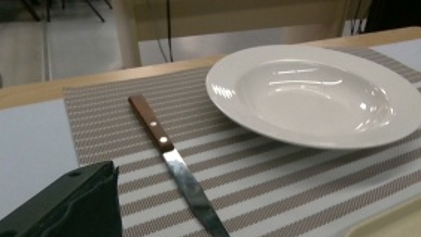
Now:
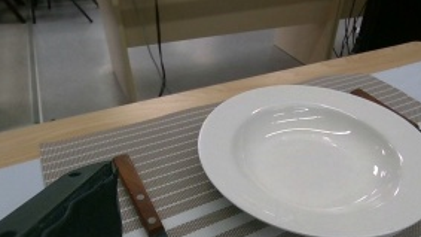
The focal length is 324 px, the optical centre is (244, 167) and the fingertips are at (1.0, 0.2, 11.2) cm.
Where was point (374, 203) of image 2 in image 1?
[362, 128]
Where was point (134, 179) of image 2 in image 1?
[148, 112]
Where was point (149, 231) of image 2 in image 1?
[161, 149]
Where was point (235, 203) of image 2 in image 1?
[241, 123]
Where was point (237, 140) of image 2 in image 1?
[241, 84]
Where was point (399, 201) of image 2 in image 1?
[384, 128]
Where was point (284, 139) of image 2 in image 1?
[283, 87]
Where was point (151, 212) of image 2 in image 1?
[163, 134]
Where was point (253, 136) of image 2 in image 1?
[255, 84]
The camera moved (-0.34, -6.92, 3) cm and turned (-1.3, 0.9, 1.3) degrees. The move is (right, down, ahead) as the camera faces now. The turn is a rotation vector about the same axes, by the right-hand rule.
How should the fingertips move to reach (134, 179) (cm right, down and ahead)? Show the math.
Match in image 1: (148, 112)
Lens distortion: small
With the camera's turn undone = (148, 112) rotated by (1.3, -0.9, -1.3) degrees = (141, 106)
Parallax in y = 106 - 179 = -73 px
Pixels from centre = 106 - 167 = -61 px
Depth = (focal length * move down - pixels from centre * move ahead) / parallax = (324 * (-6.92) - (-61) * 3) / (-73) = (-2242.08 - (-183)) / (-73) = -2059.08 / (-73) = 28.2 cm
Right of the camera = (x - centre x) * depth / focal length = (134 - 244) * 28.2 / 324 = -9.6 cm
Down from the camera = (y - centre y) * depth / focal length = (179 - 167) * 28.2 / 324 = 1.0 cm
Offset = (right, down, depth) - fingertips = (-9.6, 1.0, 28.2) - (1.0, 0.2, 11.2) = (-10.6, 0.8, 17.0) cm
Between the fingers? no
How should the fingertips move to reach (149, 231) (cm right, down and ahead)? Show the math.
Match in image 1: (161, 149)
Lens distortion: small
With the camera's turn undone = (161, 149) rotated by (1.3, -0.9, -1.3) degrees = (155, 143)
Parallax in y = 143 - 231 = -88 px
Pixels from centre = 143 - 167 = -24 px
Depth = (focal length * move down - pixels from centre * move ahead) / parallax = (324 * (-6.92) - (-24) * 3) / (-88) = (-2242.08 - (-72)) / (-88) = -2170.08 / (-88) = 24.7 cm
Right of the camera = (x - centre x) * depth / focal length = (149 - 244) * 24.7 / 324 = -7.2 cm
Down from the camera = (y - centre y) * depth / focal length = (231 - 167) * 24.7 / 324 = 4.9 cm
Offset = (right, down, depth) - fingertips = (-7.2, 4.9, 24.7) - (1.0, 0.2, 11.2) = (-8.2, 4.7, 13.5) cm
Between the fingers? no
